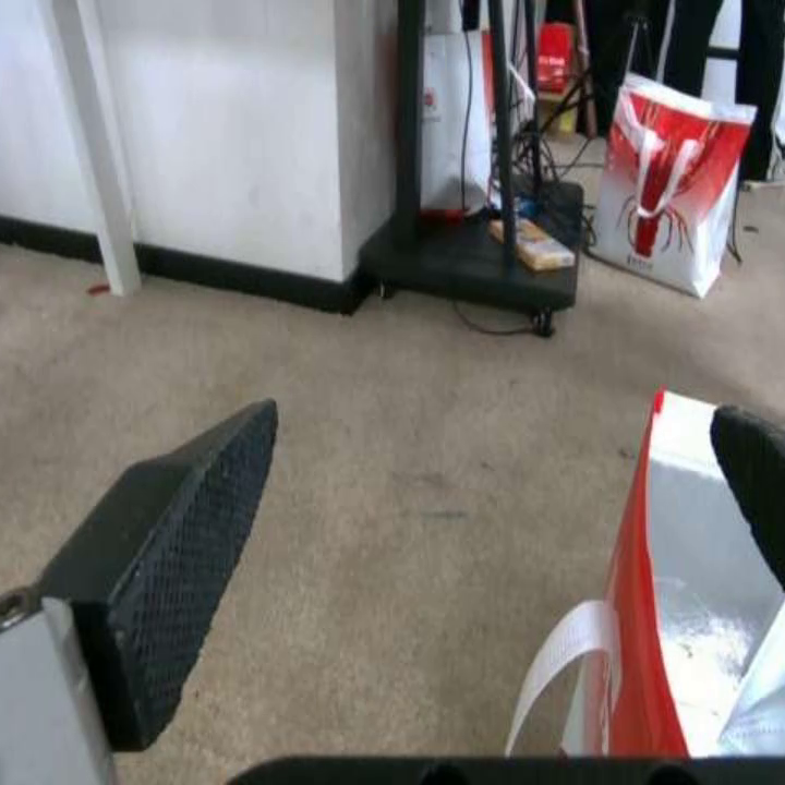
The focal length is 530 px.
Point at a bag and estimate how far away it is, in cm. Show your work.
Position in the image: (675, 143)
Edge pixels: (604, 172), (733, 200)
Size in pixels = √((733 − 604)² + (200 − 172)²) = 132 px
True size ≈ 27.9 cm
Depth = focal length × true size / size in pixels = 530 × 27.9 / 132 = 112.0 cm
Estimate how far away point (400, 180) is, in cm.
100.2
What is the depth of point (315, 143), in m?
0.89
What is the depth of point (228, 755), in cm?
41.7
